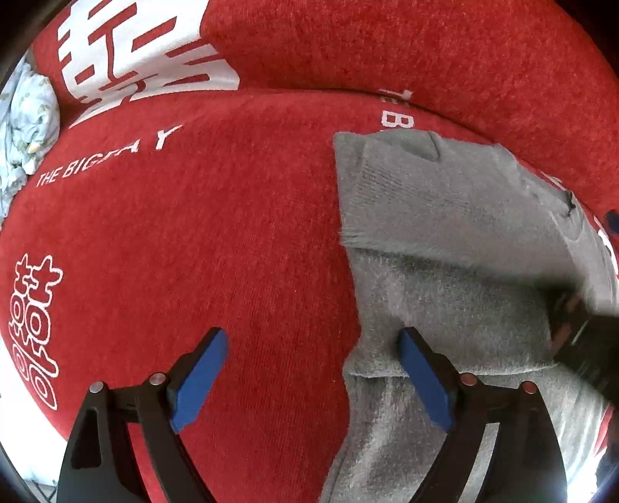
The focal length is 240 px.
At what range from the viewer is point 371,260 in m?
0.133

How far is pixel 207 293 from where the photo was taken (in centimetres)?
15.6

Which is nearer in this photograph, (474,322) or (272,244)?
(474,322)

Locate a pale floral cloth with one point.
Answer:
(27,128)

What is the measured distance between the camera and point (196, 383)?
0.079 meters

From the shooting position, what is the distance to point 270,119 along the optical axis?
0.204 metres

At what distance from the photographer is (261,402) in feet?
0.440

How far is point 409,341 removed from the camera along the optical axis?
0.334 feet

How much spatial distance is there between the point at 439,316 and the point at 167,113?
1.080 feet

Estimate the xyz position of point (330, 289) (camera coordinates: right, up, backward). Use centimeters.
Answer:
(1.3, -1.6, -15.3)

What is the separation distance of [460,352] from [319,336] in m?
0.087

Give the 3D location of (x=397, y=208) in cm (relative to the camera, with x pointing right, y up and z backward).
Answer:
(5.3, 3.4, -13.7)

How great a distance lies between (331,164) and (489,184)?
0.132 metres

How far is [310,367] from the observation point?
140mm

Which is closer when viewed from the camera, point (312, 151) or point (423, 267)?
point (423, 267)

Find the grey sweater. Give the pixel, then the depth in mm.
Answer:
(457, 240), 128 mm

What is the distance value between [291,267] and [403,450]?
0.450 ft

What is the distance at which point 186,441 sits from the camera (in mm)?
126

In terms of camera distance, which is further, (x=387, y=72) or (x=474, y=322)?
(x=387, y=72)
